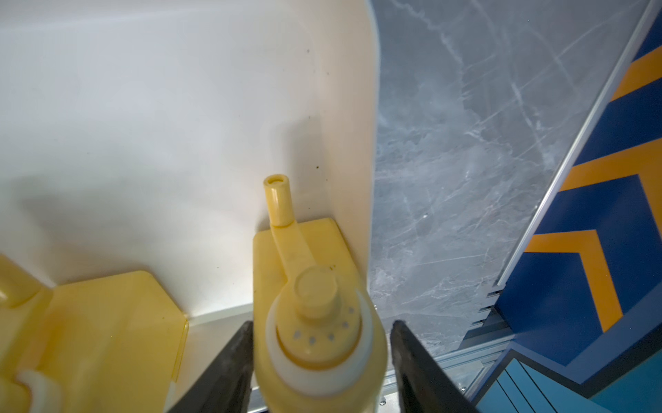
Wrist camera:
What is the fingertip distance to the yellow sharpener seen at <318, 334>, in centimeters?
3.4 cm
